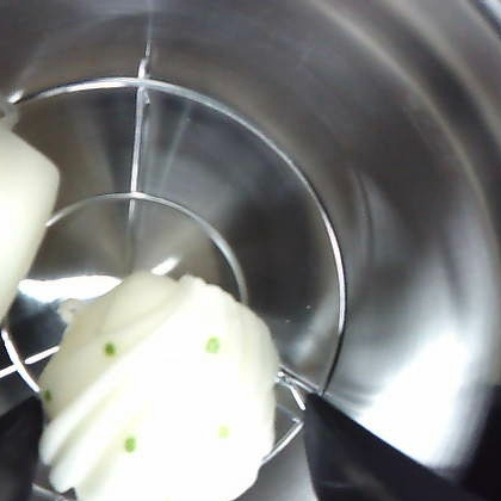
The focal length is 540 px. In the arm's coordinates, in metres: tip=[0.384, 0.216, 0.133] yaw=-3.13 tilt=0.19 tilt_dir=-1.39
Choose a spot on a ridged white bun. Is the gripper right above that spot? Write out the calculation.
Ridged white bun: at (150, 358)
Where the gripper would land: (176, 413)
Offset right in the picture ~ -0.005 m
Offset up in the picture ~ 0.020 m
Picture right, in the arm's axes = (cos(yaw), sin(yaw)) = (cos(-3.13), sin(-3.13)) = (-1.000, -0.012)
Picture up, in the arm's axes = (-sin(yaw), cos(yaw)) = (0.012, -1.000)
Move = offset right * picture right + offset up * picture up = -0.005 * (-1.000, -0.012) + 0.020 * (0.012, -1.000) = (0.005, -0.020) m
Goal = tip + move = (0.384, 0.216) + (0.005, -0.020) = (0.389, 0.196) m
Length of the move = sqrt(0.005**2 + (-0.020)**2) = 0.021 m
Lined up (within 0.02 m)? 0.021 >= 0.02, so no
